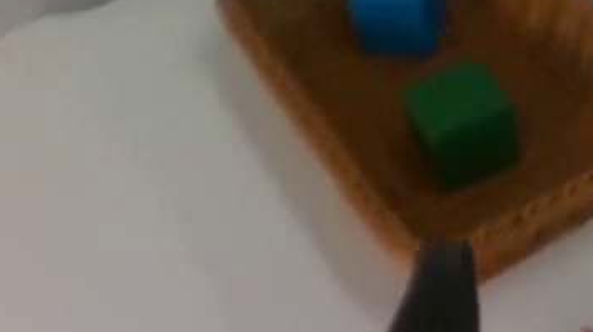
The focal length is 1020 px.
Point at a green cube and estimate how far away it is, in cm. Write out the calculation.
Pixel: (461, 114)
Edges: (440, 70), (487, 175)
Apparent span = sqrt((487 - 440)^2 + (175 - 70)^2) = 115 px
Physical span: about 6.7 cm
Distance = focal length * physical span / apparent span = 1020 * 6.7 / 115 = 59.4 cm
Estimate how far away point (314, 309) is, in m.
0.564
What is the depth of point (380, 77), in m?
0.671
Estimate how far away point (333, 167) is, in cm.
55.3
